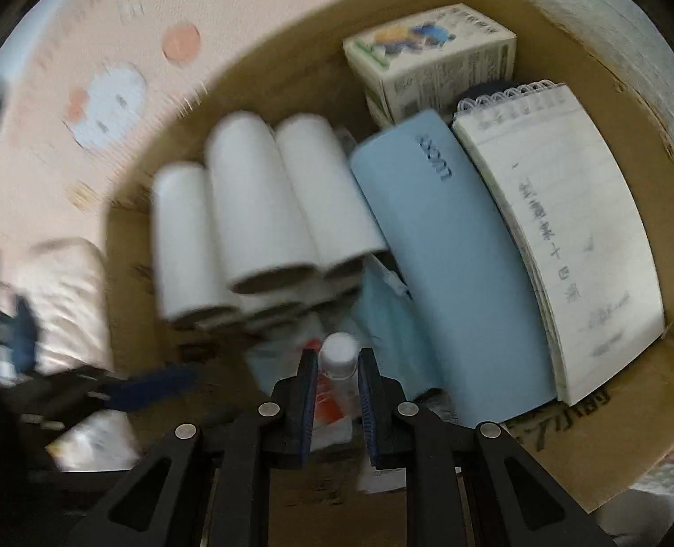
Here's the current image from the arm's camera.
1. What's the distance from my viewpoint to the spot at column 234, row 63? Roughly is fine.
It's 10 cm away.
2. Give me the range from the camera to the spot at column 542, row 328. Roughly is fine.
9 cm from the camera.
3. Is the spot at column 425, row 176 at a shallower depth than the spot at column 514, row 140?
No
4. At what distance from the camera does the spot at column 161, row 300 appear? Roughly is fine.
Approximately 14 cm.
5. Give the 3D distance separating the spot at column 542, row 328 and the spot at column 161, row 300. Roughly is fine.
Estimated: 20 cm.
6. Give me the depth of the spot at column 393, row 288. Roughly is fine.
Roughly 14 cm.
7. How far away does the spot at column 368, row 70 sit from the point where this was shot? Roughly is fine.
Close to 10 cm.
